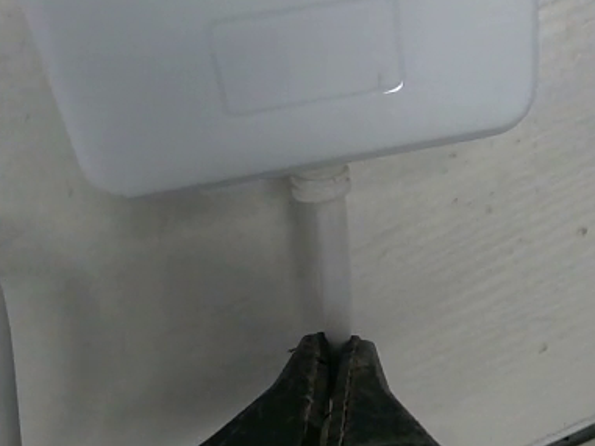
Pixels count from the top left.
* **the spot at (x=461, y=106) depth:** 10.1 cm
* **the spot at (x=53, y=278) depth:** 14.7 cm
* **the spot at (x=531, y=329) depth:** 16.8 cm
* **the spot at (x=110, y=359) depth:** 15.7 cm
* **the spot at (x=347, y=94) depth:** 9.8 cm
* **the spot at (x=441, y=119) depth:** 10.2 cm
